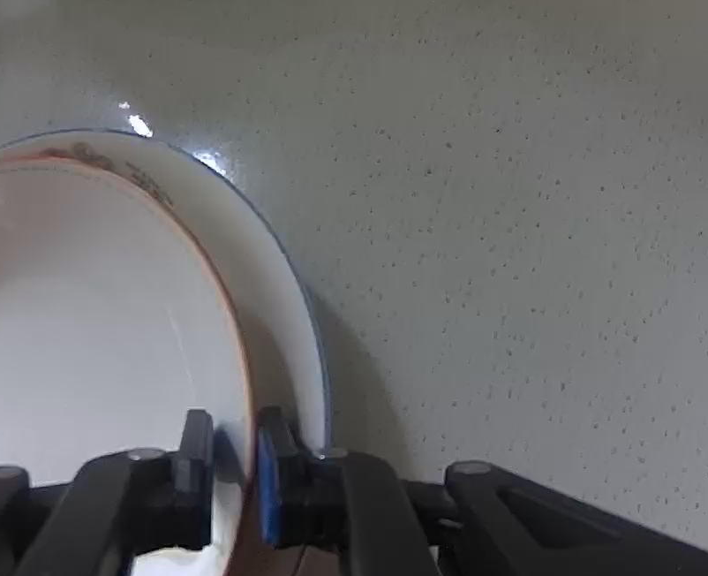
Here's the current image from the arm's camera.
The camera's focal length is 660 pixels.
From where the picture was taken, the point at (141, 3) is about 0.265 metres away.
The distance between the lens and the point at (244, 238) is 0.167 metres.
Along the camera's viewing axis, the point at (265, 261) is 0.165 metres out.
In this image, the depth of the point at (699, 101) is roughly 0.205 metres.
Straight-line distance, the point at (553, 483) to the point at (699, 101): 0.140 metres.
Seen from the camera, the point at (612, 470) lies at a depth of 0.174 metres.
